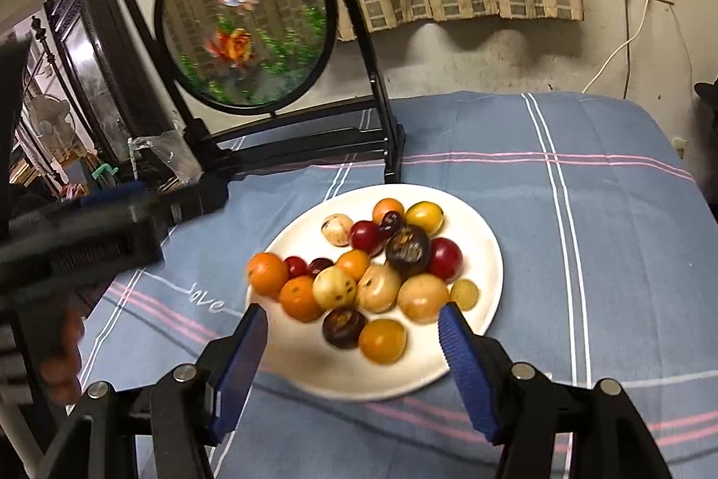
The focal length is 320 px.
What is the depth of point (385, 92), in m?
0.410
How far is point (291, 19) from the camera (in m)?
0.350
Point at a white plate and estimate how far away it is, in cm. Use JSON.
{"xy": [299, 353], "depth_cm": 28.2}
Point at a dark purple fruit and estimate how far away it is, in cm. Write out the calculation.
Position in the image: (343, 327)
Opposite edges: (335, 347), (349, 308)
Size in pixels = √((349 - 335)² + (347 - 308)²) = 41 px
Actual size ≈ 3.7 cm
Distance = focal length · actual size / size in pixels = 320 · 3.7 / 41 = 28.9 cm
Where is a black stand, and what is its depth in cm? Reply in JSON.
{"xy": [386, 140], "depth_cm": 42.1}
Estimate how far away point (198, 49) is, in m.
0.395
